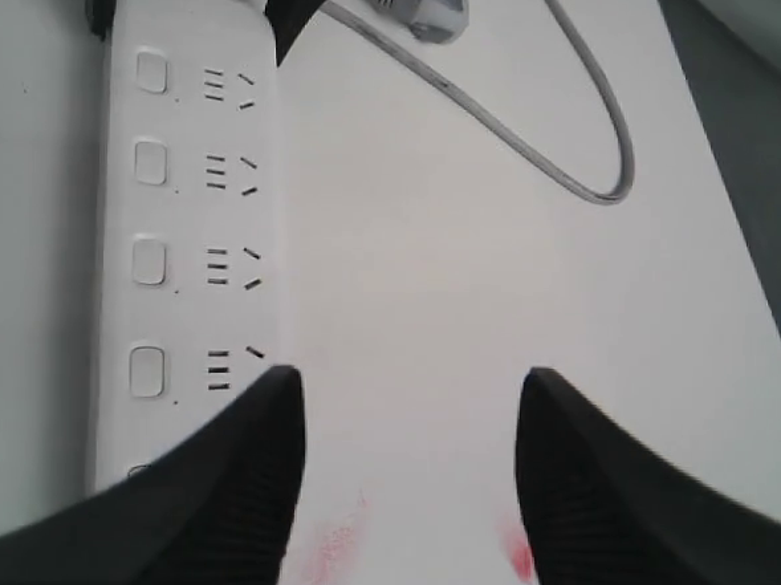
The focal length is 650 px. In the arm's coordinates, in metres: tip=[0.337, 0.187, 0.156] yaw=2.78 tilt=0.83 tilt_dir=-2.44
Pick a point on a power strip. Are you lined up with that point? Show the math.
Power strip: pixel (188, 321)
Going straight down, the gripper lands at: (193, 474)
Offset right in the image ≈ -0.015 m
Offset up in the image ≈ 0.054 m
Image right, in the arm's axes = (cos(yaw), sin(yaw)) = (cos(2.78), sin(2.78)) = (-0.935, 0.354)
Image up, in the arm's axes = (-sin(yaw), cos(yaw)) = (-0.354, -0.935)
Move = offset right * image right + offset up * image up = -0.015 * (-0.935, 0.354) + 0.054 * (-0.354, -0.935) = (-0.005, -0.056) m
Target = tip + move = (0.337, 0.187) + (-0.005, -0.056) = (0.332, 0.131) m
Length of the move = sqrt((-0.005)^2 + (-0.056)^2) = 0.056 m
Lined up (within 0.02 m)? 0.056 >= 0.02, so no
